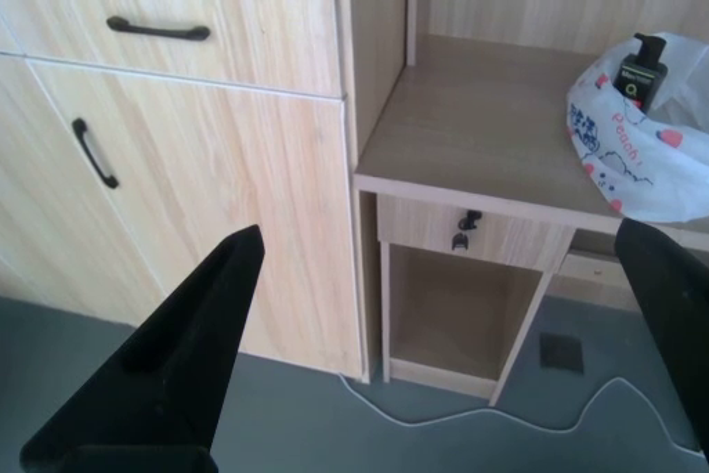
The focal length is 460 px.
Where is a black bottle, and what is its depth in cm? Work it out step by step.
Position in the image: (641, 69)
Edges: (624, 62), (663, 79)
Apparent span = √((663 - 624)² + (79 - 62)²) = 43 px
Physical span ≈ 5.7 cm
Distance = focal length × physical span / apparent span = 460 × 5.7 / 43 = 61.0 cm
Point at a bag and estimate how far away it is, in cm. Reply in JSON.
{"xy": [669, 161], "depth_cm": 52.1}
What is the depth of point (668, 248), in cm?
11.2
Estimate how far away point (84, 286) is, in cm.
103.5
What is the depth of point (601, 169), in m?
0.587
